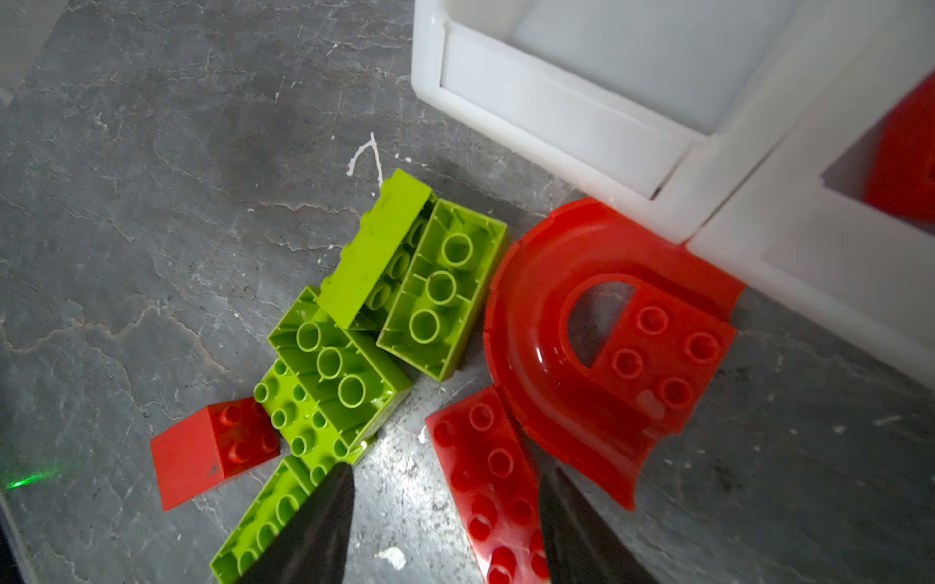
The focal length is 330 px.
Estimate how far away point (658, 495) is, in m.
0.123
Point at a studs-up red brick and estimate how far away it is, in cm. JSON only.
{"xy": [225, 439], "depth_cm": 14.8}
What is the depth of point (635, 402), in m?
0.111
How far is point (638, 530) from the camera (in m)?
0.123
